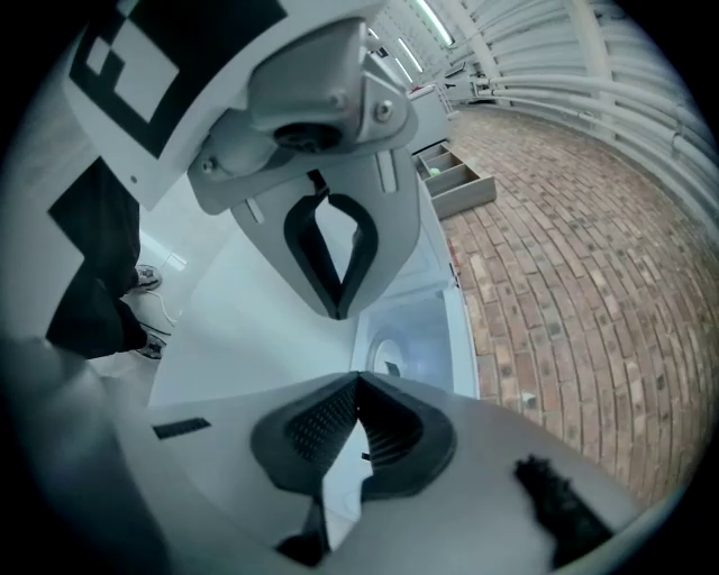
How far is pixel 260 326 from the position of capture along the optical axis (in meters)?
0.225

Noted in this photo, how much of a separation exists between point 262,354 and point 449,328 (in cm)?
30.0

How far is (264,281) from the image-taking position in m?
0.248

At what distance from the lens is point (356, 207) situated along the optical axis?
90mm

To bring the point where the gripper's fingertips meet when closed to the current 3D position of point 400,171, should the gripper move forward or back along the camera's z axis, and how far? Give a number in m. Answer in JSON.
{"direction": "back", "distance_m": 0.031}

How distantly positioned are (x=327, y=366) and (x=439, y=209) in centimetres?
83.3

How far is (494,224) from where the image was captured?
596 millimetres

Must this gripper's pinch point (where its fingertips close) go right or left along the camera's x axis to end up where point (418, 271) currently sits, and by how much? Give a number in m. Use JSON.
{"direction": "right", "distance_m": 0.114}

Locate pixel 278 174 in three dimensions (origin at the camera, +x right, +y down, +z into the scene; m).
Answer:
(-0.042, -0.057, 0.072)

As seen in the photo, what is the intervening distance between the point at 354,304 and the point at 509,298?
0.572m

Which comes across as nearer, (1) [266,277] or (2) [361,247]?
(2) [361,247]

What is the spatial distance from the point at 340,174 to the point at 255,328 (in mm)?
233

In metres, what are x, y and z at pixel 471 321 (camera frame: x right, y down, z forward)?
(0.356, 0.115, 0.484)

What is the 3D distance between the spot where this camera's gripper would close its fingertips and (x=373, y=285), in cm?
5.6

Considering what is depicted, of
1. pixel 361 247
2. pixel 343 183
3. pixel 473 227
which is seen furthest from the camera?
pixel 473 227

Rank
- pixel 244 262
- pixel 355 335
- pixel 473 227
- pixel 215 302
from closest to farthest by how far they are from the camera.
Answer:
pixel 215 302 → pixel 244 262 → pixel 355 335 → pixel 473 227

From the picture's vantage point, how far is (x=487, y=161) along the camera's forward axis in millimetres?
825

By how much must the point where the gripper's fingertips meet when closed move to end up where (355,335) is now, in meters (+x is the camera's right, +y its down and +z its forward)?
(-0.005, 0.062, 0.280)

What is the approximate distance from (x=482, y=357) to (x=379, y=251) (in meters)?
0.514

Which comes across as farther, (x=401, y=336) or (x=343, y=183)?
(x=401, y=336)

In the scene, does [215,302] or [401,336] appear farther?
[401,336]

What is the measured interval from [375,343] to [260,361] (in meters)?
0.233

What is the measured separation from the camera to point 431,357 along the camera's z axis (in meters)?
0.476

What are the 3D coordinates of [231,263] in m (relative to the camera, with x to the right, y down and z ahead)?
(-0.185, -0.033, 0.210)

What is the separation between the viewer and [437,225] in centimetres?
23.6

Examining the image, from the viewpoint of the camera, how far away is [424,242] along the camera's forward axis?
0.260 meters

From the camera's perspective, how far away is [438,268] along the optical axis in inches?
11.39
